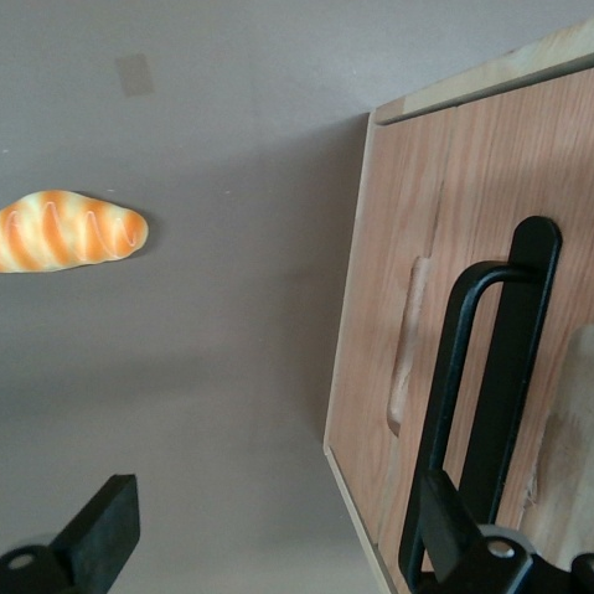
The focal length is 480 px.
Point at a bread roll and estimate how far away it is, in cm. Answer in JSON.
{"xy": [56, 232], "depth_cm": 36.7}
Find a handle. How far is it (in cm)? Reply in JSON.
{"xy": [489, 408], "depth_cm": 22.2}
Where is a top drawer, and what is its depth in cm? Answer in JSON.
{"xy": [470, 273], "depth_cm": 19.9}
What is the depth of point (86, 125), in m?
0.38
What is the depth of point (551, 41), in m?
0.20
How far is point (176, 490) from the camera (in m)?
0.48
